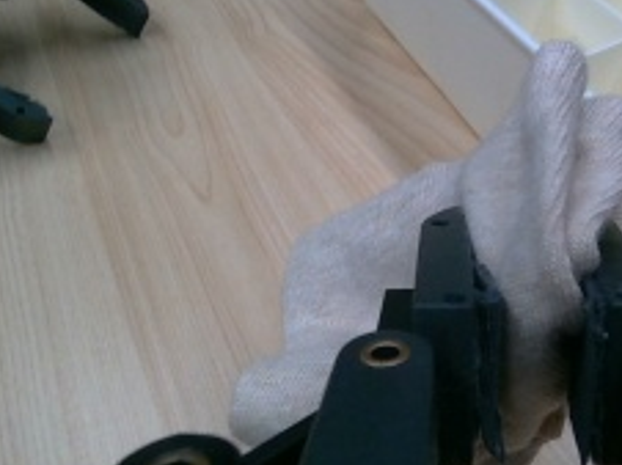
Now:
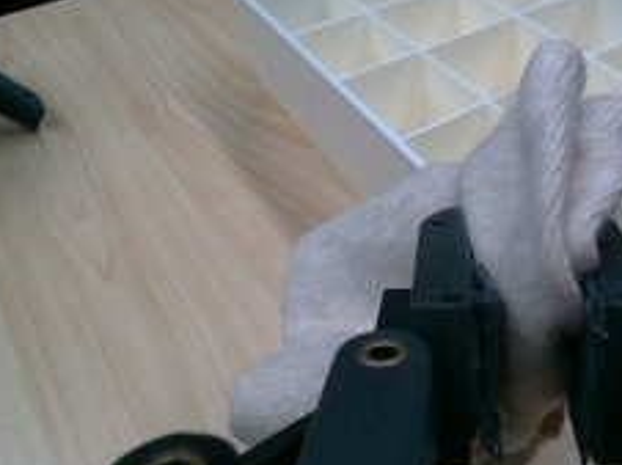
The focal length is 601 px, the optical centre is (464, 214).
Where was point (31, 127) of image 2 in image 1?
[134, 33]
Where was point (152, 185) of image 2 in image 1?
[251, 105]
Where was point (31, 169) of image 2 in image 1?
[127, 79]
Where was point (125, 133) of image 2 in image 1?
[222, 47]
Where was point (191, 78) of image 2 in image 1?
out of view
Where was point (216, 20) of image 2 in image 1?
out of view
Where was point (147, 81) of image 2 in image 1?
out of view
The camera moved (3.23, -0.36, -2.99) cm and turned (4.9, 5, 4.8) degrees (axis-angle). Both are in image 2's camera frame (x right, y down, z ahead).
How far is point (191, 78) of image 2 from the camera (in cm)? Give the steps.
Match in image 1: out of view, so can't triangulate
Estimated depth ≈ 38.8 cm
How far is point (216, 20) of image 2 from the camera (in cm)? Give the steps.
Match in image 1: out of view, so can't triangulate
Estimated depth ≈ 44.2 cm
